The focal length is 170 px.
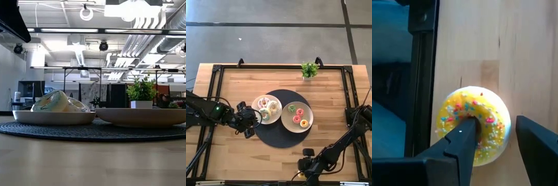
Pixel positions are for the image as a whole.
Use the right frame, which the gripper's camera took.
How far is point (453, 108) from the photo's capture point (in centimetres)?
9.9

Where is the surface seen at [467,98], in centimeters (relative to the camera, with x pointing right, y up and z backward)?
(0.2, -0.3, -9.6)

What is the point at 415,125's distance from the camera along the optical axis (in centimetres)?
12.1

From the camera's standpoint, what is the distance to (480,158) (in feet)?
0.317

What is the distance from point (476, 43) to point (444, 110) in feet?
0.176

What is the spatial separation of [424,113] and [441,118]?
2.4cm

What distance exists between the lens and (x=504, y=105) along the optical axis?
4.27 inches

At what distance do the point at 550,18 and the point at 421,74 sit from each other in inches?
3.85

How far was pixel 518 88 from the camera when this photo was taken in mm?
107

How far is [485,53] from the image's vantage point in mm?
117

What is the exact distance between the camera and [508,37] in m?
0.112

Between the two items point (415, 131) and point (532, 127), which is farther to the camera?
point (415, 131)

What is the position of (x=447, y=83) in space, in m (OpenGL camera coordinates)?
(-0.013, 0.007, -0.123)

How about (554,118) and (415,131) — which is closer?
(554,118)

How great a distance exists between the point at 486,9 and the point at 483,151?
0.098 metres

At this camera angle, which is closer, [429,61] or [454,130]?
[454,130]

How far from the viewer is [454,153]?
61 mm

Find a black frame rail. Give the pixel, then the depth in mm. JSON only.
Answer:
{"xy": [420, 77], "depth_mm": 127}
